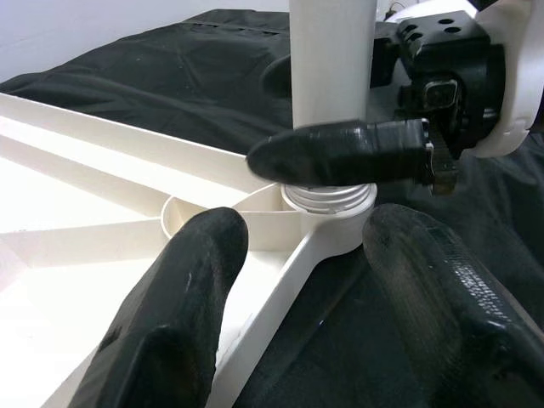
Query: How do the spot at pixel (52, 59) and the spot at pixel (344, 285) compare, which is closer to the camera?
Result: spot at pixel (344, 285)
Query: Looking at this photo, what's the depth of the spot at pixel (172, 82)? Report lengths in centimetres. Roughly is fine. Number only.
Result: 39
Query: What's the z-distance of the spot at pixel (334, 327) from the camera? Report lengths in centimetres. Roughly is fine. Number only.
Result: 16
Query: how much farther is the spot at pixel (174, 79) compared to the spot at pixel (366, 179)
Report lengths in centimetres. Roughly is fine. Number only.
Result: 26
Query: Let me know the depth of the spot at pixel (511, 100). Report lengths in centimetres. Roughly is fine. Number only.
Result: 13
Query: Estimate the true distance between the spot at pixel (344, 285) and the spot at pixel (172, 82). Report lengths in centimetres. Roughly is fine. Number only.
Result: 32
